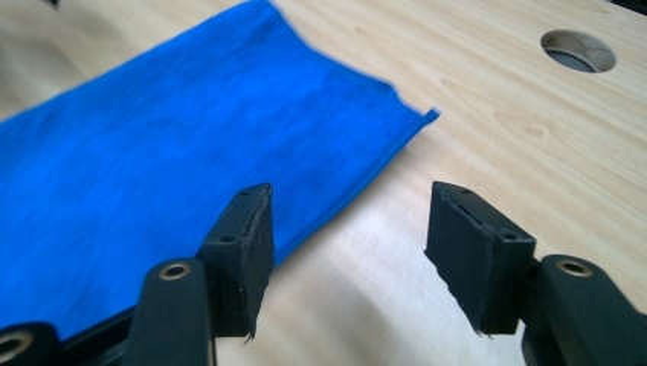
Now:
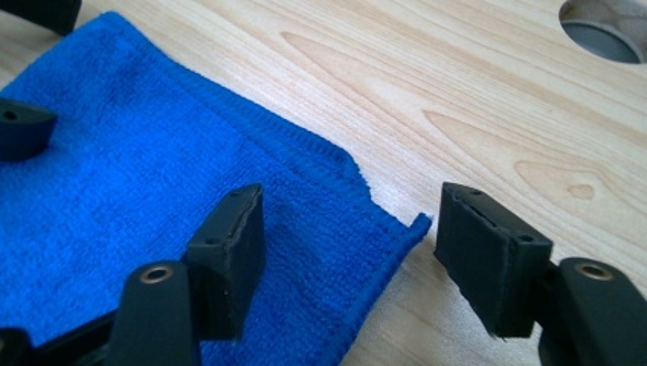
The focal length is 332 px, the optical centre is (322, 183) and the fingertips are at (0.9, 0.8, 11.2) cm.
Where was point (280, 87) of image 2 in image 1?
[351, 57]
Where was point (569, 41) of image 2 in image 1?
[545, 55]
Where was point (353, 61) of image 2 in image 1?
[400, 48]
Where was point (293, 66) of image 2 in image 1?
[361, 47]
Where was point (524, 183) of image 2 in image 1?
[499, 123]
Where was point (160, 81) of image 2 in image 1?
[285, 35]
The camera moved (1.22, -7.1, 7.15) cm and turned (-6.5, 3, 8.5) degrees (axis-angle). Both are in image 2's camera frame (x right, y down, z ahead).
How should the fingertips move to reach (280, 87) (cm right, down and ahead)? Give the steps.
In image 1: (351, 57)
Lens distortion: small
Corrected for the turn = (351, 57) rotated by (6.5, -3, -8.5) degrees = (312, 10)
Shift in y = 10 - 87 = -77 px
Pixels from centre = 10 - 183 = -173 px
Depth = (focal length * move down - pixels from centre * move ahead) / shift = (332 * (-7.1) - (-173) * 7.15) / (-77) = (-2357.2 - (-1236.95)) / (-77) = -1120.25 / (-77) = 14.5 cm
Right of the camera = (x - centre x) * depth / focal length = (280 - 322) * 14.5 / 332 = -1.8 cm
Down from the camera = (y - centre y) * depth / focal length = (87 - 183) * 14.5 / 332 = -4.2 cm
Offset = (right, down, depth) - fingertips = (-1.8, -4.2, 14.5) - (0.9, 0.8, 11.2) = (-2.7, -5.0, 3.3) cm
Would the fingertips close on that exact spot? no
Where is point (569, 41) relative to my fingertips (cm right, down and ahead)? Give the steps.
In image 1: (545, 55)
Lens distortion: small
Corrected for the turn = (545, 55) rotated by (6.5, -3, -8.5) degrees = (508, -17)
Shift in x = 508 - 569 = -61 px
Pixels from centre = 508 - 322 = 186 px
Depth = (focal length * move right - pixels from centre * move ahead) / shift = (332 * 1.22 - 186 * 7.15) / (-61) = (405.04 - 1329.9) / (-61) = -924.86 / (-61) = 15.2 cm
Right of the camera: about 11.5 cm
Down from the camera: about -6.6 cm
Offset = (right, down, depth) - fingertips = (11.5, -6.6, 15.2) - (0.9, 0.8, 11.2) = (10.6, -7.4, 4.0) cm
Would the fingertips close on that exact spot? no
